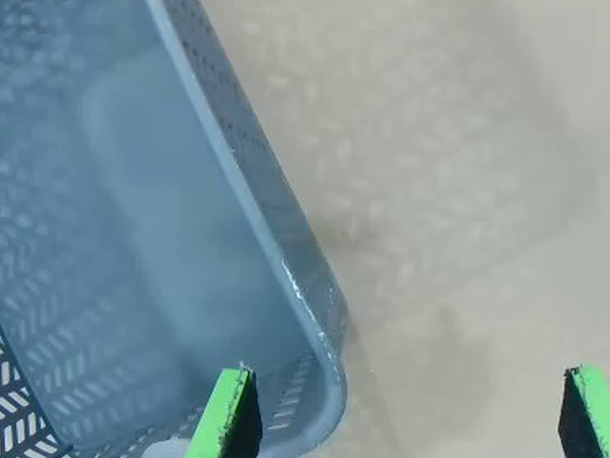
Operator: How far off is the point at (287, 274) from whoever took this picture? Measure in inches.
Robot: approximately 6.8 in
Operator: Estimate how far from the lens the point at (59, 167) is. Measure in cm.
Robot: approximately 32.3 cm
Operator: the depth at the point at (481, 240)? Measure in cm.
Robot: approximately 29.0 cm
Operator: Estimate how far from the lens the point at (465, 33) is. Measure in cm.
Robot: approximately 28.6 cm
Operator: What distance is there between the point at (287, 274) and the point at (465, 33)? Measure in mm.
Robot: approximately 184 mm
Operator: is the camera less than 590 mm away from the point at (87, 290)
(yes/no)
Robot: yes
